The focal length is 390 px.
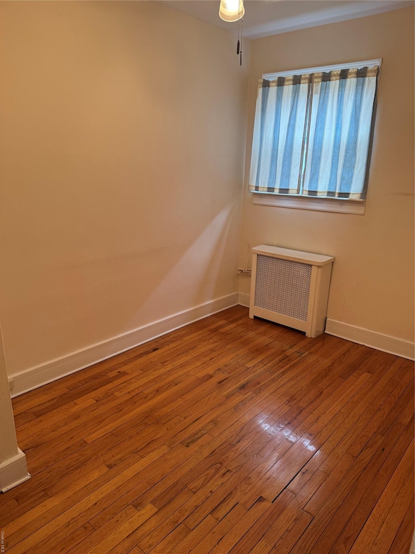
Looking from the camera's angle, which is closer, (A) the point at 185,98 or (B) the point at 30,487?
(B) the point at 30,487

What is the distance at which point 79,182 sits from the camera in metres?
2.51

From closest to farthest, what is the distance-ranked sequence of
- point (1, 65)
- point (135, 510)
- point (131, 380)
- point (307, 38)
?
point (135, 510) → point (1, 65) → point (131, 380) → point (307, 38)

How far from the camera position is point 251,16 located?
299 cm

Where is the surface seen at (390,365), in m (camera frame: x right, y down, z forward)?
(1.39, 0.67, 2.95)

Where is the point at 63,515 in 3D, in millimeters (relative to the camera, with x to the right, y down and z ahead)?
(-614, 1012, 1653)

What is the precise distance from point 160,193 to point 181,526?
224 cm

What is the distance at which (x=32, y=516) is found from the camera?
164cm

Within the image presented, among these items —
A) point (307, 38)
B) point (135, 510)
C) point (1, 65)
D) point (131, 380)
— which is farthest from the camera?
point (307, 38)

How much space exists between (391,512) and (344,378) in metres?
1.09

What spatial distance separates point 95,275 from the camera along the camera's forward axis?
108 inches

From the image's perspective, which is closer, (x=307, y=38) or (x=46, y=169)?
(x=46, y=169)

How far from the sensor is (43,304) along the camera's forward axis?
97.7 inches

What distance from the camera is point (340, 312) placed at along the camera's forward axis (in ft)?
11.1

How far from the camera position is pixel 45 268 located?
2441 mm

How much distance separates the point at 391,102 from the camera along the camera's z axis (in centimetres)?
284

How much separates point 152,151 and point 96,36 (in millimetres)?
792

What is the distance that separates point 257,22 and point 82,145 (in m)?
1.81

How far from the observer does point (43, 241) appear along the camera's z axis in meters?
2.39

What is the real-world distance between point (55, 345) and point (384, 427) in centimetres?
212

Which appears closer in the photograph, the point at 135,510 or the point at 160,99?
the point at 135,510

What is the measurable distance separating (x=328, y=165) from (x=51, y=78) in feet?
6.94

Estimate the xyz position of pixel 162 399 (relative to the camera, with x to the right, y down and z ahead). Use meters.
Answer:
(-0.28, 0.77, 2.46)
